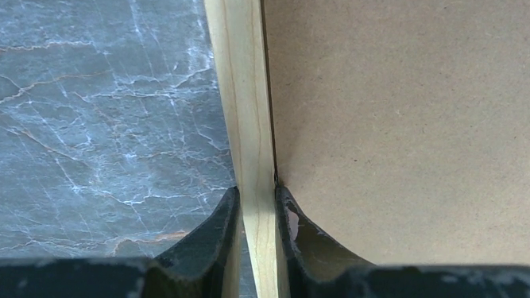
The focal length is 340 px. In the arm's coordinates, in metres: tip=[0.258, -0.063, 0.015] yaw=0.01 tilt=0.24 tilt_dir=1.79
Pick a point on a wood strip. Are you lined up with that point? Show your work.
Wood strip: pixel (247, 114)
Going straight down, the gripper lands at: (259, 192)
Error right in the picture ≈ -0.005 m
Error up in the picture ≈ 0.039 m
Picture right, in the arm's axes = (cos(yaw), sin(yaw)) = (cos(0.01), sin(0.01)) = (1.000, 0.010)
Picture up, in the arm's axes = (-sin(yaw), cos(yaw)) = (-0.010, 1.000)
Move = error right × picture right + error up × picture up = -0.005 × (1.000, 0.010) + 0.039 × (-0.010, 1.000) = (-0.005, 0.039) m
New position = tip + move = (0.258, -0.063) + (-0.005, 0.039) = (0.253, -0.024) m
Length of the move = √((-0.005)² + 0.039²) = 0.039 m
Lined up (within 0.02 m)? 0.039 ≥ 0.02, so no
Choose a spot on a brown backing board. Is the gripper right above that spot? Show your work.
Brown backing board: pixel (430, 52)
Going straight down, the gripper lands at: (259, 192)
Error right in the picture ≈ 0.058 m
Error up in the picture ≈ 0.062 m
Picture right, in the arm's axes = (cos(yaw), sin(yaw)) = (cos(0.01), sin(0.01)) = (1.000, 0.010)
Picture up, in the arm's axes = (-sin(yaw), cos(yaw)) = (-0.010, 1.000)
Move = error right × picture right + error up × picture up = 0.058 × (1.000, 0.010) + 0.062 × (-0.010, 1.000) = (0.057, 0.063) m
New position = tip + move = (0.258, -0.063) + (0.057, 0.063) = (0.315, 0.000) m
Length of the move = √(0.057² + 0.063²) = 0.085 m
Lined up (within 0.02 m)? 0.085 ≥ 0.02, so no
